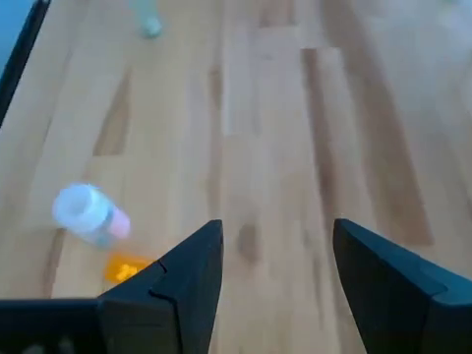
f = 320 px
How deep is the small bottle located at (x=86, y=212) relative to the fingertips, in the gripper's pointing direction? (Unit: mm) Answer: Estimated 95 millimetres.
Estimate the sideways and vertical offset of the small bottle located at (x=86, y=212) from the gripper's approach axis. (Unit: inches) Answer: The gripper should go 4.9 inches to the left and 1.6 inches down.
